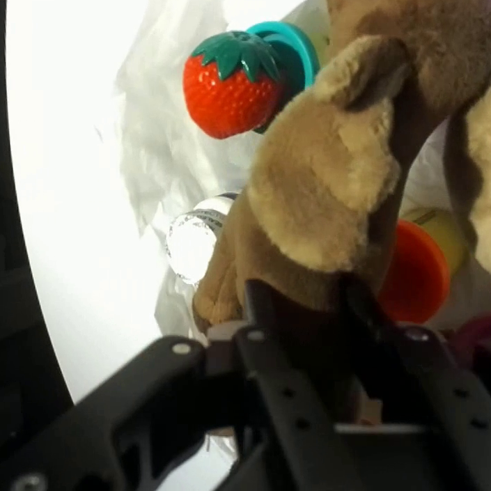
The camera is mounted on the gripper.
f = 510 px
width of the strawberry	4 centimetres
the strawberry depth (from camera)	21 centimetres
